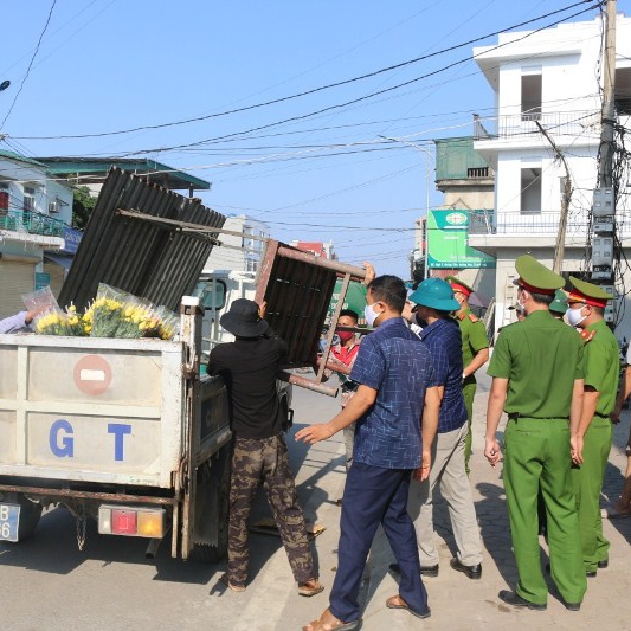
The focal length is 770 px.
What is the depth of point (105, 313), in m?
4.75
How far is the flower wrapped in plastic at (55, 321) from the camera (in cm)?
480.1
